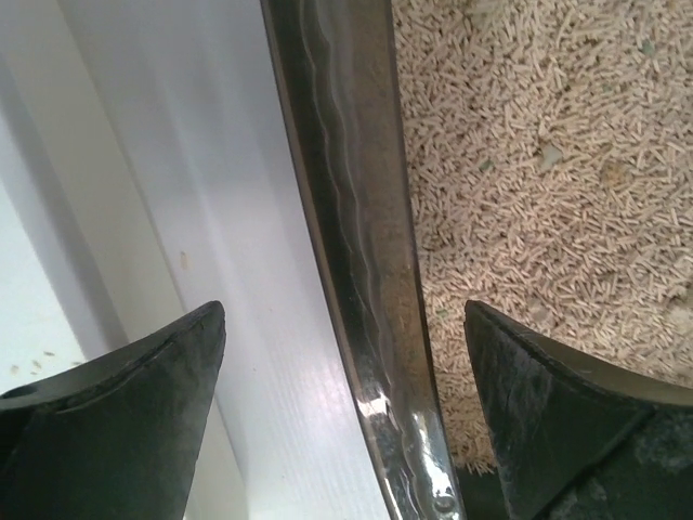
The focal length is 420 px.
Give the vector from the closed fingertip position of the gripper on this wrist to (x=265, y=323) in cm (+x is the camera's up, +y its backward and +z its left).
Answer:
(-1.3, -6.1, 4.0)

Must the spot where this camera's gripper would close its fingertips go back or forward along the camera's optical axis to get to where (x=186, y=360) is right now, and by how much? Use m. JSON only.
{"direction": "back", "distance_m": 0.035}

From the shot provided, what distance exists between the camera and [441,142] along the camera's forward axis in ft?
0.516

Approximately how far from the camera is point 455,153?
0.159 metres

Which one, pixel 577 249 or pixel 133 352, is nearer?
pixel 133 352

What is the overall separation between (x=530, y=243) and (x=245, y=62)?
141 millimetres

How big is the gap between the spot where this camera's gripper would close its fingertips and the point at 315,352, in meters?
0.071

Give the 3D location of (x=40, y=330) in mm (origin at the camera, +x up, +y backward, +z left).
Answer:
(-37, -219, 162)

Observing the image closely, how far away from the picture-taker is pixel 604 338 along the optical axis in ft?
0.596

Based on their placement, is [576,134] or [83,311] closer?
[83,311]

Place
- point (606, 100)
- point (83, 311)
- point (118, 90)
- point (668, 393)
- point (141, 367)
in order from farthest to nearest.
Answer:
1. point (118, 90)
2. point (606, 100)
3. point (83, 311)
4. point (141, 367)
5. point (668, 393)

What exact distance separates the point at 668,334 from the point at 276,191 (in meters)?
0.182

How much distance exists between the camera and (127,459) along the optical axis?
0.277 ft

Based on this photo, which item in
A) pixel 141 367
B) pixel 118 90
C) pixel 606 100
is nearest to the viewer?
pixel 141 367

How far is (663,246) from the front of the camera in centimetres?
16.6

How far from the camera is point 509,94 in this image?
6.04 inches

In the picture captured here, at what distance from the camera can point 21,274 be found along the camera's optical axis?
21.0 centimetres

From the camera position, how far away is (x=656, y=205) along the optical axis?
0.162 metres

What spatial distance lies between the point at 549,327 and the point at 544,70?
0.104 metres

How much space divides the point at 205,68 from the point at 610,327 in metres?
0.206

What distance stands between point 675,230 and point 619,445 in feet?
0.453

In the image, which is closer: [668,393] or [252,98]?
[668,393]

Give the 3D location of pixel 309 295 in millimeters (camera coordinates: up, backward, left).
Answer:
(-17, -205, 20)

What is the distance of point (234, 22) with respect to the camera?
0.567ft

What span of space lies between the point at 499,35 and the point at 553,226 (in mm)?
76

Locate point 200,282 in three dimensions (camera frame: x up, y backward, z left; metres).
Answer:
(-0.010, -0.203, 0.072)

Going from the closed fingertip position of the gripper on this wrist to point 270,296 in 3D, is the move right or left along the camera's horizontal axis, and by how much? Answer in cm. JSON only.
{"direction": "left", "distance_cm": 3.7}
